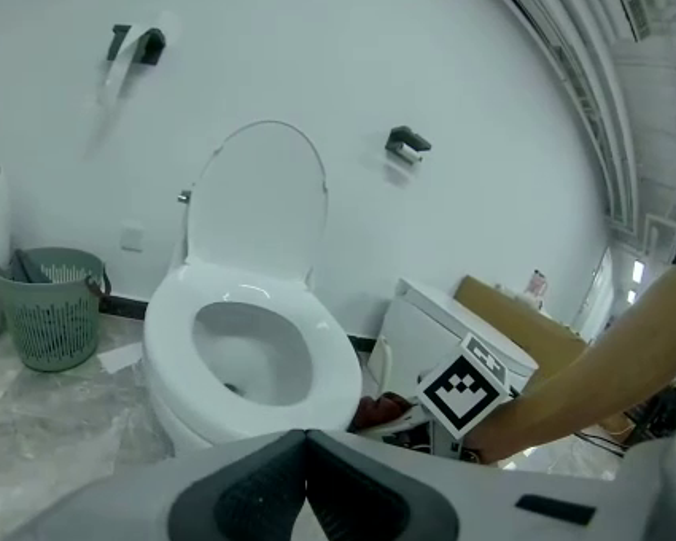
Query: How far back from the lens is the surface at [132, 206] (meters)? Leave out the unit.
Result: 0.711
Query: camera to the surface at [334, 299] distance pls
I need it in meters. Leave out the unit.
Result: 1.207
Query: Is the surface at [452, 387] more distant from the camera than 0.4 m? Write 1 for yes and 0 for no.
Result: 0
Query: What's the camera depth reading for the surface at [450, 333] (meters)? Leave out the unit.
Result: 0.857
